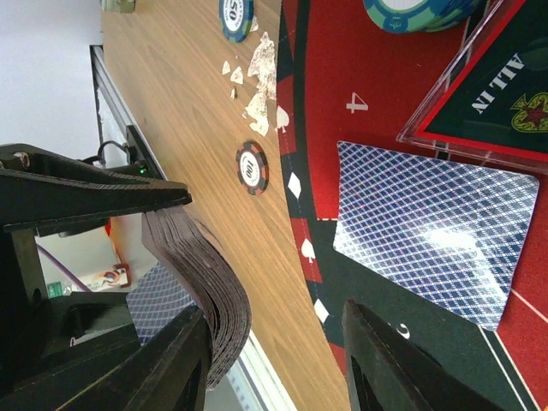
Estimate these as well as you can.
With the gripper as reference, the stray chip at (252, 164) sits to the left.
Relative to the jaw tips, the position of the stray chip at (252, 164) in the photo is higher.
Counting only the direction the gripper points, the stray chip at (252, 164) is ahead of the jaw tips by 16 centimeters.
